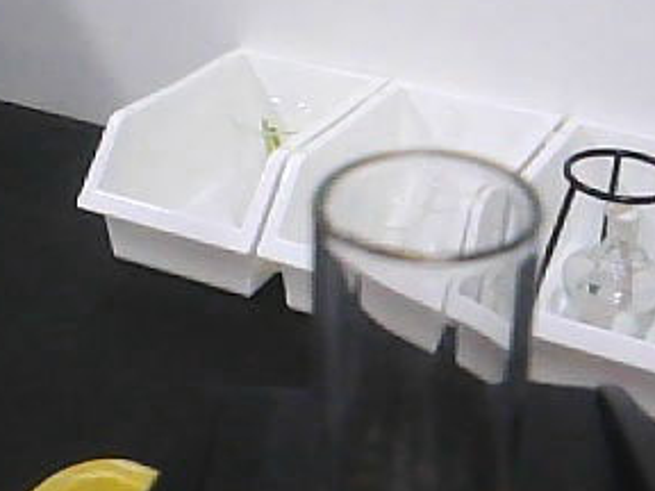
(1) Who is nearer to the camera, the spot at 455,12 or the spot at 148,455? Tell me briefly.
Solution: the spot at 148,455
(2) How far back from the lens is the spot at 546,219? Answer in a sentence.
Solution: It's about 77.5 cm away.
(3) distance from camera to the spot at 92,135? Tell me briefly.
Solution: Roughly 114.6 cm.
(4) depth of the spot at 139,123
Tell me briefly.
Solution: 91.8 cm or so.
